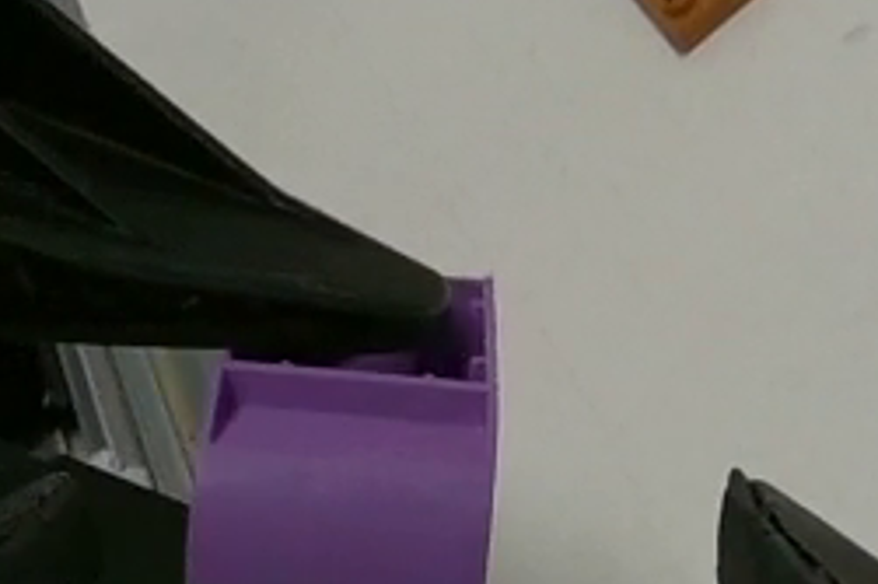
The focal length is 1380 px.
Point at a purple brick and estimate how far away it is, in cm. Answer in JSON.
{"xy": [341, 477], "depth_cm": 14.8}
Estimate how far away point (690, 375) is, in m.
0.346
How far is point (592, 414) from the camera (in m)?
0.358
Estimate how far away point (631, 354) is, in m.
0.358
